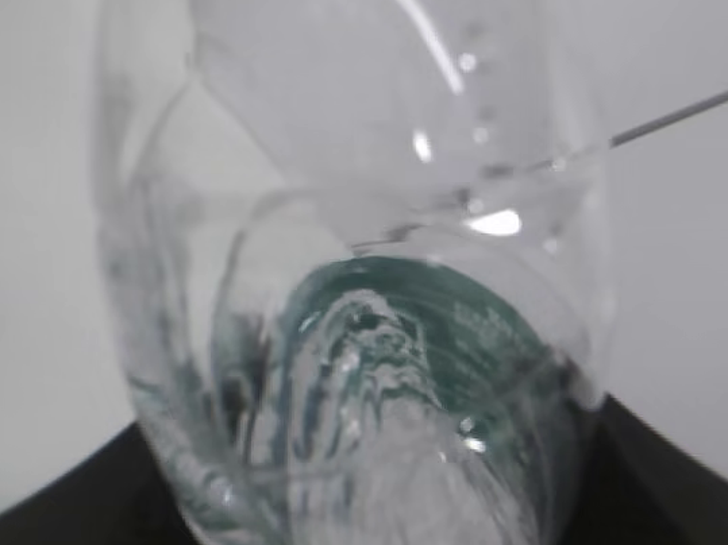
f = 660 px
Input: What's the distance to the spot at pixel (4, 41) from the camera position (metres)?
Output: 0.34 m
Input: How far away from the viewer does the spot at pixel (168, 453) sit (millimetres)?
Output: 86 mm
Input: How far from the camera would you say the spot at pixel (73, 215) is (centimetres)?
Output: 36 cm
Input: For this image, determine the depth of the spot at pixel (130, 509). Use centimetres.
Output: 7 cm
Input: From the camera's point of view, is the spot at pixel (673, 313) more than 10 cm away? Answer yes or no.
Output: yes
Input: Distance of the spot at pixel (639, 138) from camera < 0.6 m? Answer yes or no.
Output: yes
